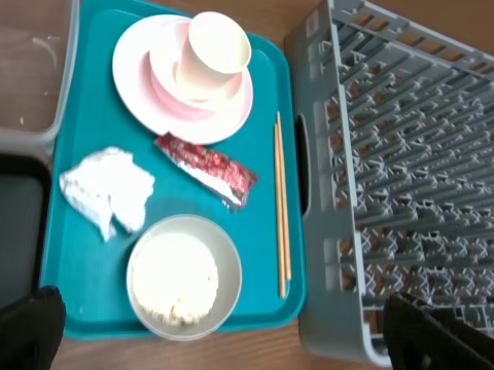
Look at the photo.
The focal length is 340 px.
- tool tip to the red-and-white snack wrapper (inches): 12
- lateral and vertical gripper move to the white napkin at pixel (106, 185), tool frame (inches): left by 5 and down by 3
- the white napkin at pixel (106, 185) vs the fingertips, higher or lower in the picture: higher
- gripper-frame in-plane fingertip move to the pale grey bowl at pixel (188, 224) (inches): left by 2 and down by 5
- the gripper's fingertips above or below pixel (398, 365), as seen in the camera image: above
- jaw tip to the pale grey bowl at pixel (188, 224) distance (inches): 11
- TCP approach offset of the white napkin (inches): 9
